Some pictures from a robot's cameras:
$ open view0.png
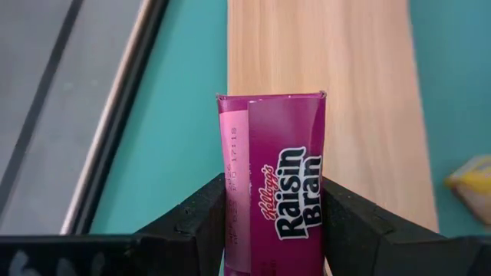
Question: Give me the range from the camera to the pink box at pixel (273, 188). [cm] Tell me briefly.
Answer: 8.0 cm or so.

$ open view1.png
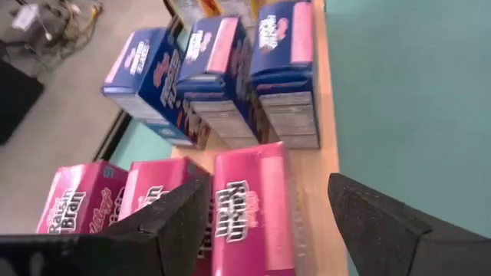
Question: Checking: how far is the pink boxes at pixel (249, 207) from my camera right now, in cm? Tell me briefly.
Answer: That's 12.6 cm.

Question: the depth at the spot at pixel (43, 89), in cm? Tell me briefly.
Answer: Close to 212.5 cm.

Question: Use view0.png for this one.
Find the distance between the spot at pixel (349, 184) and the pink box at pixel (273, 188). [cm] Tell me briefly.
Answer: That's roughly 17.8 cm.

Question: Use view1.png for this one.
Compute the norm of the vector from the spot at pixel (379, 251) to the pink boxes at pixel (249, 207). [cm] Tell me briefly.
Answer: Estimated: 6.5 cm.

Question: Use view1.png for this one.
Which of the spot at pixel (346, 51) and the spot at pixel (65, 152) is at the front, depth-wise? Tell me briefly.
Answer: The nearer one is the spot at pixel (346, 51).

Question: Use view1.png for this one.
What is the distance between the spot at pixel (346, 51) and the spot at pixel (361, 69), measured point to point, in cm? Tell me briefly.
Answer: That's roughly 4.0 cm.

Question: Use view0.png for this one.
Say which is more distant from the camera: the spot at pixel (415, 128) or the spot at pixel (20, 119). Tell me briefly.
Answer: The spot at pixel (20, 119) is further.

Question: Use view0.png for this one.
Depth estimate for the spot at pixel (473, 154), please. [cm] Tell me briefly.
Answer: About 26.1 cm from the camera.

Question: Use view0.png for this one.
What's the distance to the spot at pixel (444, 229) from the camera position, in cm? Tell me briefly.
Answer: About 25.4 cm.

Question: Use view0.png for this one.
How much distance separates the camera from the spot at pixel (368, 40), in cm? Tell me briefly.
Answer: It's 25.2 cm away.

